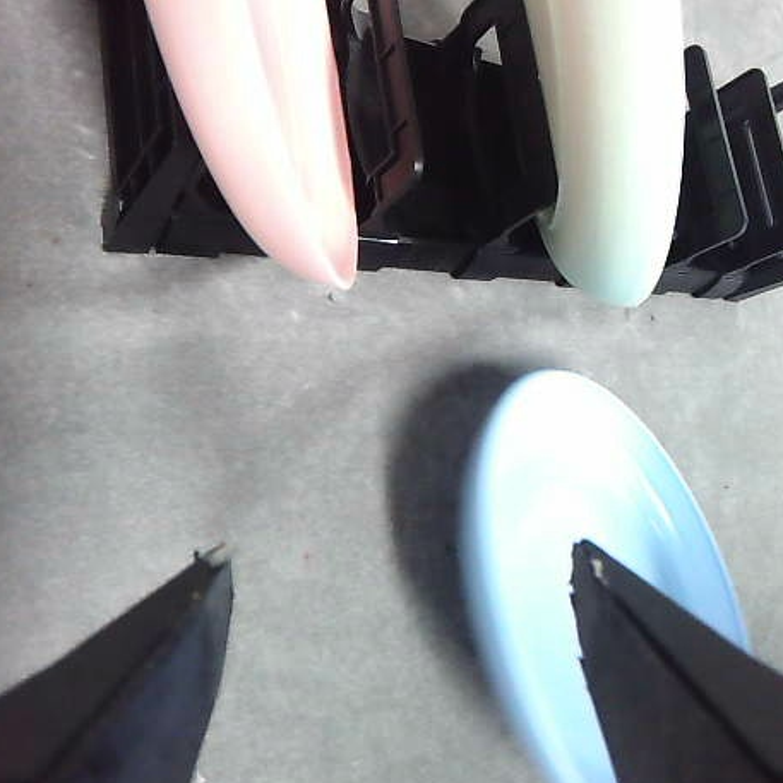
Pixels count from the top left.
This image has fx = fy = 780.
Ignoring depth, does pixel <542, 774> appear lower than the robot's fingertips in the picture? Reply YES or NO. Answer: YES.
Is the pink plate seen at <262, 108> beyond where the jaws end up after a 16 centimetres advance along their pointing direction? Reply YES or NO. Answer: NO
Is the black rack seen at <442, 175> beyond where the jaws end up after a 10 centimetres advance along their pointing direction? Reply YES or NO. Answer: YES
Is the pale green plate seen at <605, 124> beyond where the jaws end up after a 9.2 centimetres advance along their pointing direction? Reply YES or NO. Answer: YES
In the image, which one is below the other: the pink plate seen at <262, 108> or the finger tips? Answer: In the image, the finger tips are below the pink plate seen at <262, 108>.
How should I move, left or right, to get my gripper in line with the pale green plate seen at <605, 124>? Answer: I'm going with right.
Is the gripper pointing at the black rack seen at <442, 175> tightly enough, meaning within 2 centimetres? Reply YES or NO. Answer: NO
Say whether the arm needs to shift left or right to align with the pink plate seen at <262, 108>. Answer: Left!
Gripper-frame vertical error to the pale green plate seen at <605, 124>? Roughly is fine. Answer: 6 centimetres up.
